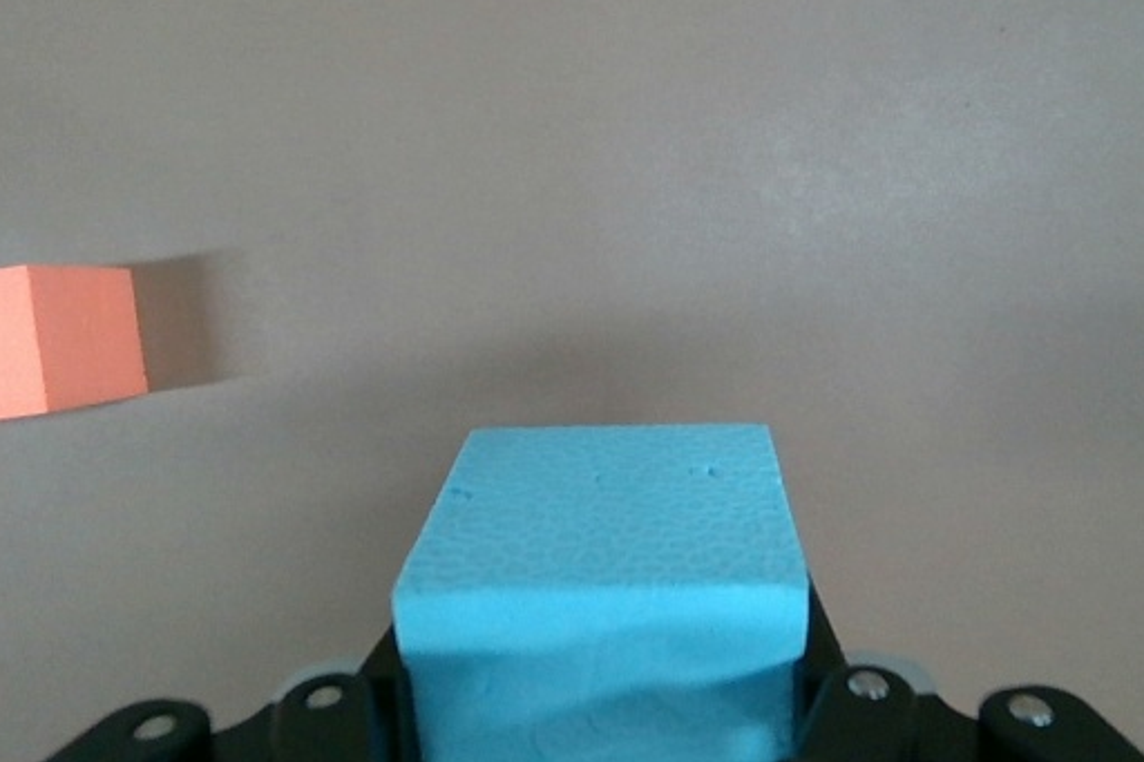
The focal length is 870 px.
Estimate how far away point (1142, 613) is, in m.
0.383
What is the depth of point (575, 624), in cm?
11.6
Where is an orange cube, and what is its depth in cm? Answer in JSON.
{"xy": [48, 334], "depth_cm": 34.5}
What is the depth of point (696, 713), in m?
0.119
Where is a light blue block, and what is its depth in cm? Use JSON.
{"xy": [604, 591], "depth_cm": 11.6}
